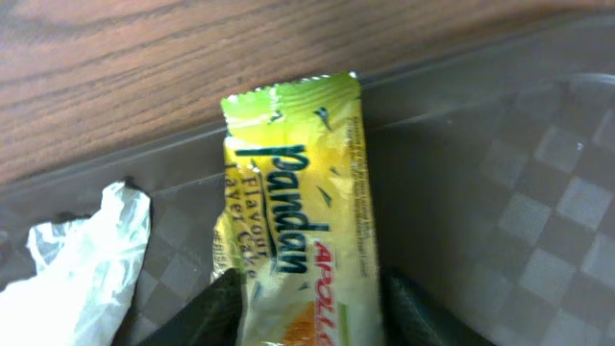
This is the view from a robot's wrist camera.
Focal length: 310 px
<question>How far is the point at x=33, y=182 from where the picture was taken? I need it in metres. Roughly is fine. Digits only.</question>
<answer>0.12</answer>
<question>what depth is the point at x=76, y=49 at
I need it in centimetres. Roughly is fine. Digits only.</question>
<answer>15</answer>
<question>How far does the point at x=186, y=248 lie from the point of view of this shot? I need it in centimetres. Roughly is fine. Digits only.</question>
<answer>12</answer>
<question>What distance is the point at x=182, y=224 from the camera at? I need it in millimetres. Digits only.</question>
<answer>119</answer>
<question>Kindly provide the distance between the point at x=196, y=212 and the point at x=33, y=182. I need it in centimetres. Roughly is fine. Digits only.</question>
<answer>6</answer>
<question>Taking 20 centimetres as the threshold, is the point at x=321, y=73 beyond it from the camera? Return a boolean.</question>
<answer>false</answer>
